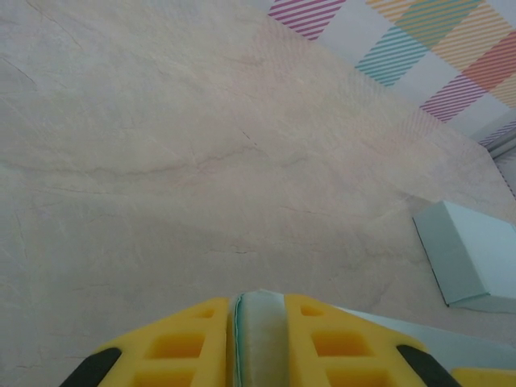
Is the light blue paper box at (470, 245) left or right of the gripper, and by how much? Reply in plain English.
Compared with the fingertips, the light blue paper box at (470, 245) sits off to the side by 0.219 m to the right.
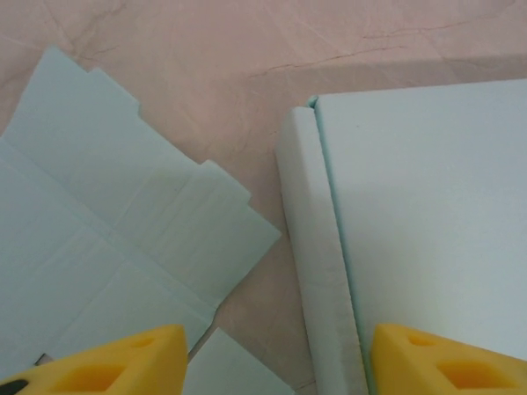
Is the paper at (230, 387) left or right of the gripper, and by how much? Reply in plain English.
Compared with the fingertips, the paper at (230, 387) sits off to the side by 0.017 m to the left.
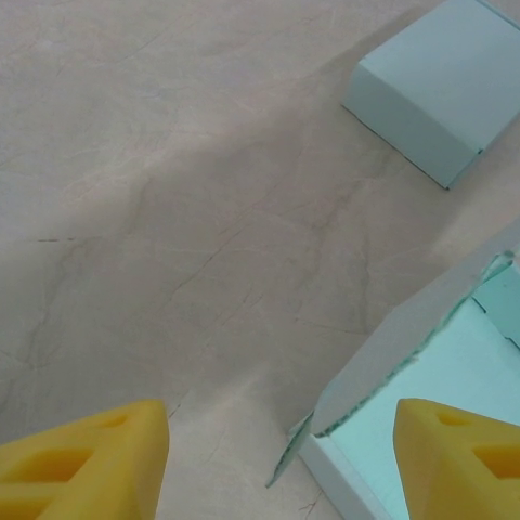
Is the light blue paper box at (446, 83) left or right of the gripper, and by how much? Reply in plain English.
Compared with the fingertips, the light blue paper box at (446, 83) sits off to the side by 0.116 m to the right.
